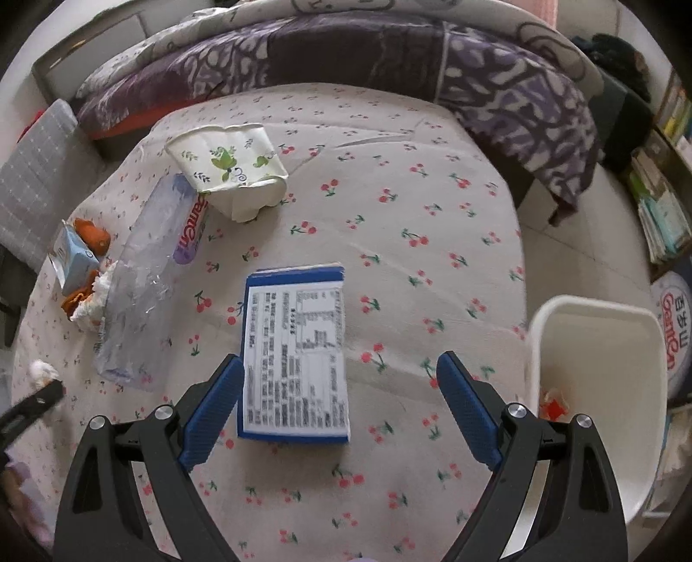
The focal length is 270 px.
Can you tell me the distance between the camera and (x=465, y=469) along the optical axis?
0.11 m

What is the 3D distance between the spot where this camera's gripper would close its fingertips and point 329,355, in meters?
0.007

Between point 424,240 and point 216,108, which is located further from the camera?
point 216,108

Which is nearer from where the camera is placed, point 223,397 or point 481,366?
point 223,397

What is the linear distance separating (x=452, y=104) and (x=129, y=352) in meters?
0.46

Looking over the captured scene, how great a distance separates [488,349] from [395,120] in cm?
23.4

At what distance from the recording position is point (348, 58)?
0.914 ft

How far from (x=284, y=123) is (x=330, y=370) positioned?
0.816 ft

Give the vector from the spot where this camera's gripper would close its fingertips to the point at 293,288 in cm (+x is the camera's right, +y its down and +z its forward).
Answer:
(-2.7, -3.5, 1.6)

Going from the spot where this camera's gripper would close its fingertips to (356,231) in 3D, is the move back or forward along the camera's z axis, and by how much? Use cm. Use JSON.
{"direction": "forward", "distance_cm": 5.1}

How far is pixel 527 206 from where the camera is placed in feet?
1.67

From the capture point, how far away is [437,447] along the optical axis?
12.0cm

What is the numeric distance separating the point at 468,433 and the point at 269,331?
0.348ft

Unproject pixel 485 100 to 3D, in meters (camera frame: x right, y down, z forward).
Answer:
(0.197, -0.252, 0.255)

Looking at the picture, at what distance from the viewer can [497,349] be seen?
0.442 ft

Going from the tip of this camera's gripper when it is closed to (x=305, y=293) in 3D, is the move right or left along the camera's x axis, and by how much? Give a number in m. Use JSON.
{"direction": "left", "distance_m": 0.020}

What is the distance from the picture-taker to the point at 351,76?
0.30 m

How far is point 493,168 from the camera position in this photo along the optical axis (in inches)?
8.22

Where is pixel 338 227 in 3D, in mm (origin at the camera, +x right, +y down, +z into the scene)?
(-1, -41, 183)

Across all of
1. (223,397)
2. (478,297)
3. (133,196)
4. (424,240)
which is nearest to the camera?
(223,397)

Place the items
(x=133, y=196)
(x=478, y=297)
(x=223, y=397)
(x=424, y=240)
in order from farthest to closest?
1. (x=133, y=196)
2. (x=424, y=240)
3. (x=478, y=297)
4. (x=223, y=397)

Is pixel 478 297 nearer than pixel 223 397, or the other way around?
pixel 223 397

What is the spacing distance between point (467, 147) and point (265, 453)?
0.30 metres

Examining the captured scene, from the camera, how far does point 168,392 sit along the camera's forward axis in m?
0.14

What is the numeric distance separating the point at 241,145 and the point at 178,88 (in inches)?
18.84

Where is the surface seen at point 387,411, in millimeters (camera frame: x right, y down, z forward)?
(26, 68, 132)

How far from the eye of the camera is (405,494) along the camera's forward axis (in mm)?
110
